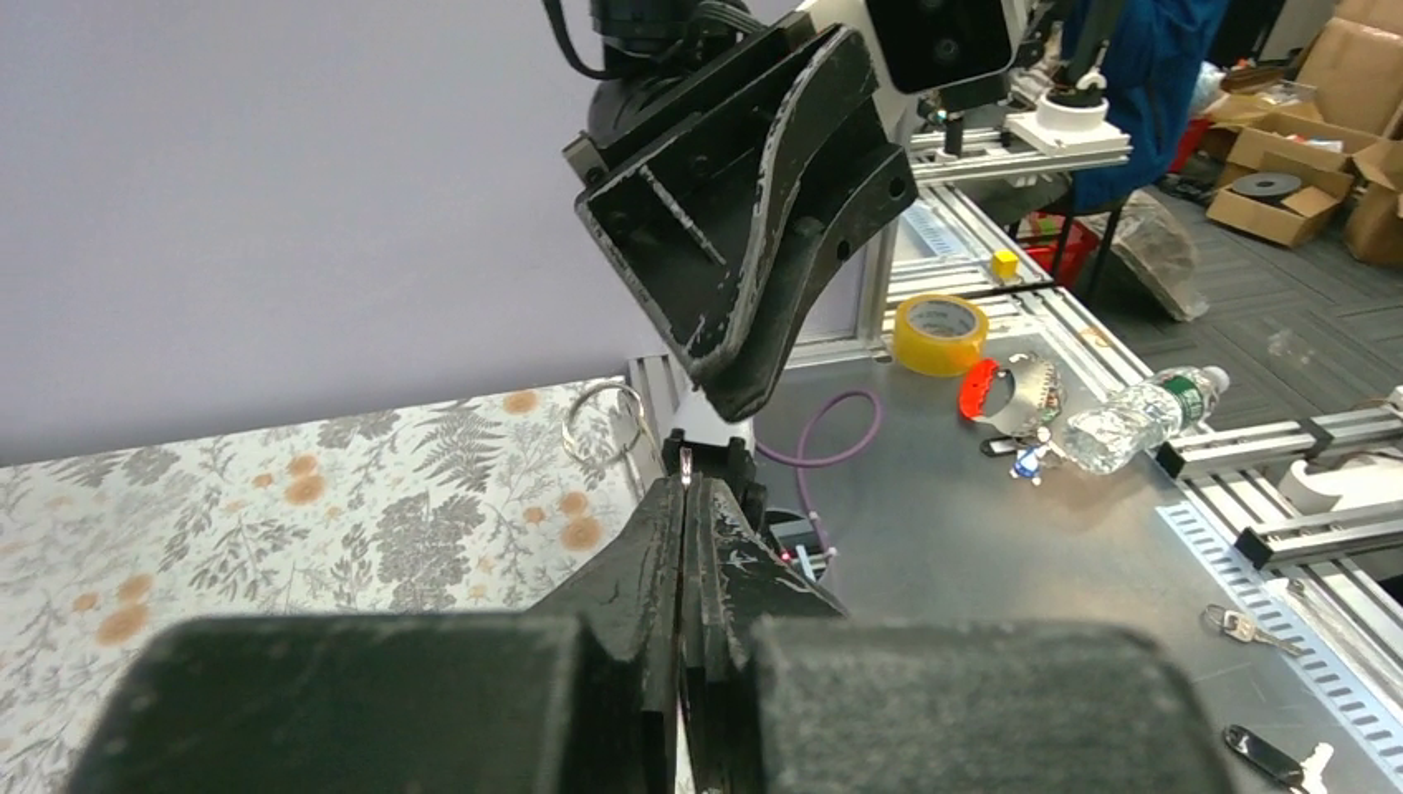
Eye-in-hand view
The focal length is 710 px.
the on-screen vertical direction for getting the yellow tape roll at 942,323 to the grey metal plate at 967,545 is down
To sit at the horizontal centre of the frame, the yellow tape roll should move left.
